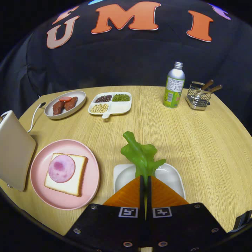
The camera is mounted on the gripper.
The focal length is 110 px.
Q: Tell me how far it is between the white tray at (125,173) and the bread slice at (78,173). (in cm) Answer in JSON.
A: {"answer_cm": 10.7}
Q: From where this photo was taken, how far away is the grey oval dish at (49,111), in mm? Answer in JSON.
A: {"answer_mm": 447}
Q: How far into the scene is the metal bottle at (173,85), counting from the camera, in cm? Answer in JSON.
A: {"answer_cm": 35.2}
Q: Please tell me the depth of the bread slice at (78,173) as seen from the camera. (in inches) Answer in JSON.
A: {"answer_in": 8.7}
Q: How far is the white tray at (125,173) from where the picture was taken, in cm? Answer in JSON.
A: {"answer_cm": 23.2}
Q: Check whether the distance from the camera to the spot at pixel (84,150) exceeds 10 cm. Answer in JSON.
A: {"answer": true}
